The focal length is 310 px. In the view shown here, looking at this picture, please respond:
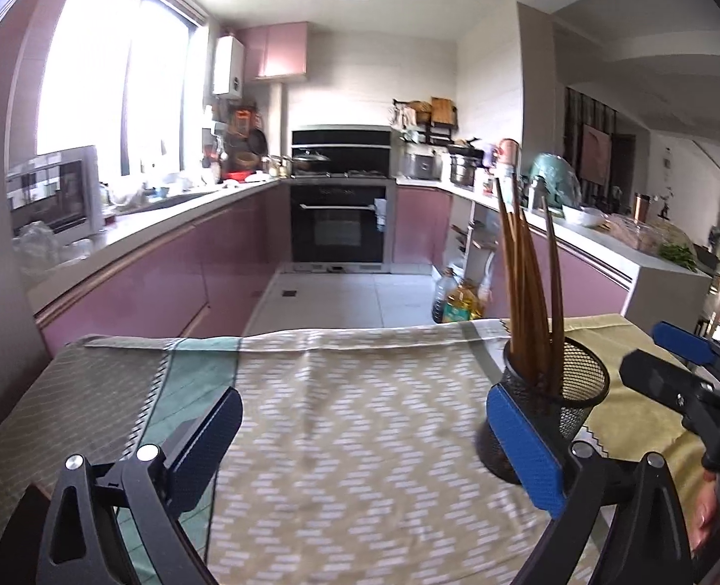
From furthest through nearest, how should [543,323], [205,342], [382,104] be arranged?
[382,104] > [205,342] > [543,323]

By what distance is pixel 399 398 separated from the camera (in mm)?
285

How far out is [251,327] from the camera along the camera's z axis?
5.632ft

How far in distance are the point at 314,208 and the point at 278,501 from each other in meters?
2.28

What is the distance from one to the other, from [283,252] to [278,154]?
96.8 centimetres

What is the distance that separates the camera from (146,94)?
123.3 centimetres

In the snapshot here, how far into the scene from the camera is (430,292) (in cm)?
226.6

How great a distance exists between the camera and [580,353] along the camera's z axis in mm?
199

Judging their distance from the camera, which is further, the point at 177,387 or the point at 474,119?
the point at 474,119

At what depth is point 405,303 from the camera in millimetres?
2087

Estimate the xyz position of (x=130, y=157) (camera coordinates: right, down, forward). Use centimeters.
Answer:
(-131.3, -78.6, 124.9)

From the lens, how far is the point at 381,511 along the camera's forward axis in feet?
0.58

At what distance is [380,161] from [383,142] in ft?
0.60

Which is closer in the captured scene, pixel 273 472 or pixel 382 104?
pixel 273 472

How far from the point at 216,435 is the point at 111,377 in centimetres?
30.6

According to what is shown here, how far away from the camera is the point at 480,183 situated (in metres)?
1.82

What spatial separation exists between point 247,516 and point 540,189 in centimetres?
151.9

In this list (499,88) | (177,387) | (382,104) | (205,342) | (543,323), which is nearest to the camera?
(543,323)

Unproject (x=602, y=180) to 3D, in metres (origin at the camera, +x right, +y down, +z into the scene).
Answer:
(3.003, -1.424, 2.694)

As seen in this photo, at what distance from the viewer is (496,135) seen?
1.79 meters

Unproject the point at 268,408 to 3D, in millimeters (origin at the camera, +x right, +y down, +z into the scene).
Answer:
(-86, 108, 262)

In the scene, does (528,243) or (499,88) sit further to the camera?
(499,88)

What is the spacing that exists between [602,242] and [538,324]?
0.78m
